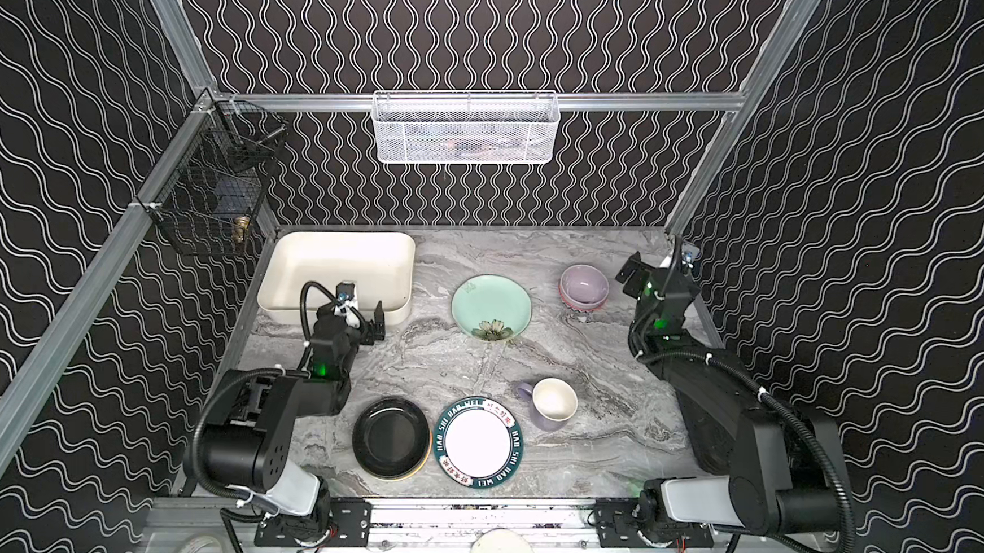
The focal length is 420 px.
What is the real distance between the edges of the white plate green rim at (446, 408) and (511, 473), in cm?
17.4
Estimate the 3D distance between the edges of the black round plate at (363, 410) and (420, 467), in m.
0.160
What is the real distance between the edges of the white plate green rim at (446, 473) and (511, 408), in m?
0.180
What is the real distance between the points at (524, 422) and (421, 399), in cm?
22.4
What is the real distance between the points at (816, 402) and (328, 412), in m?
0.861
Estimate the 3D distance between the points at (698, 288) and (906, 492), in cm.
38.7
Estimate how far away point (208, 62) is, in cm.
89.6
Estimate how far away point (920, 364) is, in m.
0.583
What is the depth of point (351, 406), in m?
0.900
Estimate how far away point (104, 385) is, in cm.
65.9
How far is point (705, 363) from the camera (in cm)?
58.1
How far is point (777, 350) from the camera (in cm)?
86.5
